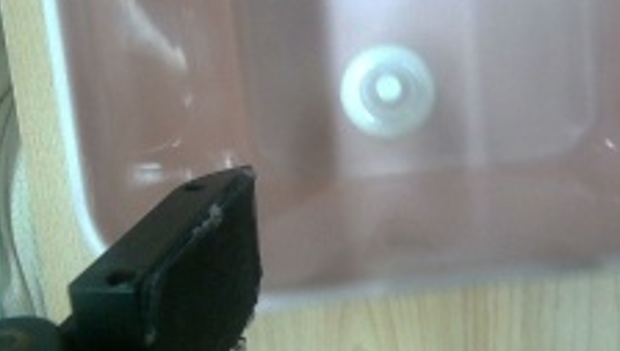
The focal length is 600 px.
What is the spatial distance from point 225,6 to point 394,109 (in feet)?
0.247

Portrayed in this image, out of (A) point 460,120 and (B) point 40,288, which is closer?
(A) point 460,120

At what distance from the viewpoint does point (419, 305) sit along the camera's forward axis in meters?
0.251

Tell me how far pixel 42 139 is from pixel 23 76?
25 millimetres

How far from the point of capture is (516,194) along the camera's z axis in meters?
0.238

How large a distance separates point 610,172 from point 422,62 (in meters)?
0.088

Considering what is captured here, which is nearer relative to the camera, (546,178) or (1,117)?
(546,178)

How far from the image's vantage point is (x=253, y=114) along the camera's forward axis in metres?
0.245

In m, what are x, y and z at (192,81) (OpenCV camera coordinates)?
(-0.044, -0.037, 0.245)

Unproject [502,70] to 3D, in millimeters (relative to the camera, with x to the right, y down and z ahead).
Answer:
(77, -42, 231)

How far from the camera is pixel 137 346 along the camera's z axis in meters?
0.071

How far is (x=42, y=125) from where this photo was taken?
0.255m

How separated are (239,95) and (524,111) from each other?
113 millimetres

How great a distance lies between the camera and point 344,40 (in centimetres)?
23.6

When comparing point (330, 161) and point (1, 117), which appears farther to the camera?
point (1, 117)

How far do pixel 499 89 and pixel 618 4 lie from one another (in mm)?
57

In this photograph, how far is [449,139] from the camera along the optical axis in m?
0.238

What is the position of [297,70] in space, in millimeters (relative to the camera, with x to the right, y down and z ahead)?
(-4, -41, 240)

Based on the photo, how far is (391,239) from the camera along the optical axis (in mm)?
248

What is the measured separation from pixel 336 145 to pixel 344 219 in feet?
0.102

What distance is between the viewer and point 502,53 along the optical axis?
0.230 m
